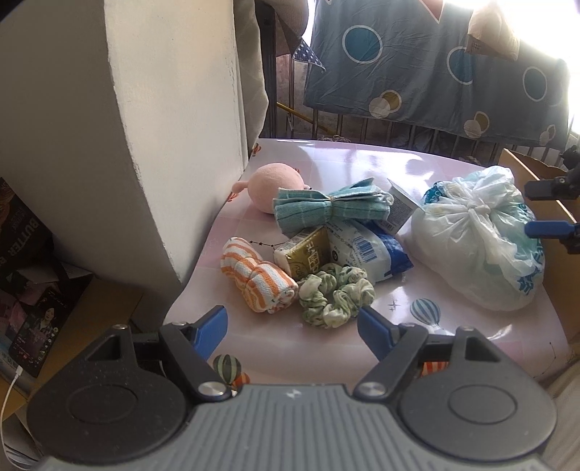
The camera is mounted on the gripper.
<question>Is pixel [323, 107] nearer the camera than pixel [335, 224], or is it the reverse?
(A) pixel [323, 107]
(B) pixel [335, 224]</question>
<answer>(B) pixel [335, 224]</answer>
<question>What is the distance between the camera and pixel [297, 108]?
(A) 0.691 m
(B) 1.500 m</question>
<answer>(B) 1.500 m</answer>
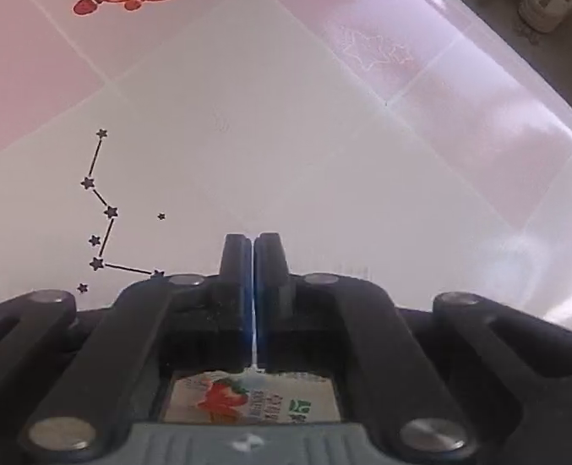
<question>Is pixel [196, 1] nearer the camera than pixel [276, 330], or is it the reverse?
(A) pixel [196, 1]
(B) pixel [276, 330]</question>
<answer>(B) pixel [276, 330]</answer>
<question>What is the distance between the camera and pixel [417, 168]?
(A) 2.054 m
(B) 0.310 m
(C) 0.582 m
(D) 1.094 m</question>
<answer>(B) 0.310 m</answer>
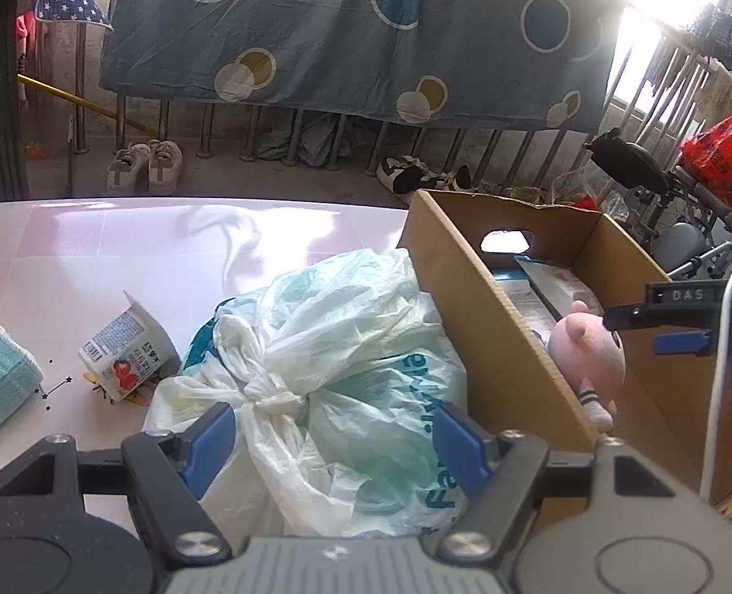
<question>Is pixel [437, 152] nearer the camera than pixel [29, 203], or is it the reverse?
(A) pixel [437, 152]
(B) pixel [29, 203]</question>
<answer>(B) pixel [29, 203]</answer>
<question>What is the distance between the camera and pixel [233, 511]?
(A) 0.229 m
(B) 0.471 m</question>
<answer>(A) 0.229 m</answer>
